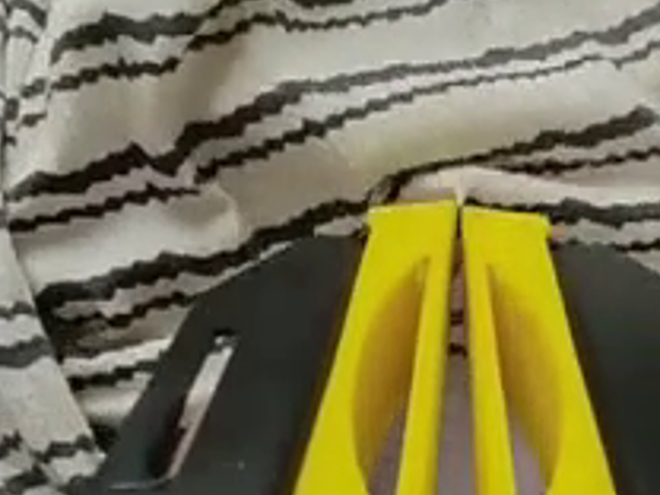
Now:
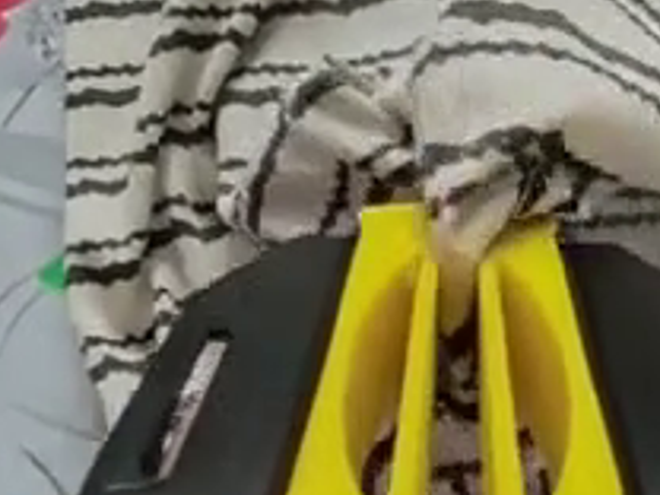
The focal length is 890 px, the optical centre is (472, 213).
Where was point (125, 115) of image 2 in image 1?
out of view
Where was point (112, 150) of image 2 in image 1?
out of view
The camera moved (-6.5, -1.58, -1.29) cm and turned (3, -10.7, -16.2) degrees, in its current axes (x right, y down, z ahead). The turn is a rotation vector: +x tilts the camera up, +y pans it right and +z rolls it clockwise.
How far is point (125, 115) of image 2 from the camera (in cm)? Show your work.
Same point in image 1: out of view, so can't triangulate
Depth by eye ≈ 25.9 cm
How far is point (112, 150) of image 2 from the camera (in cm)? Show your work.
Same point in image 1: out of view, so can't triangulate
Depth by eye ≈ 25.7 cm
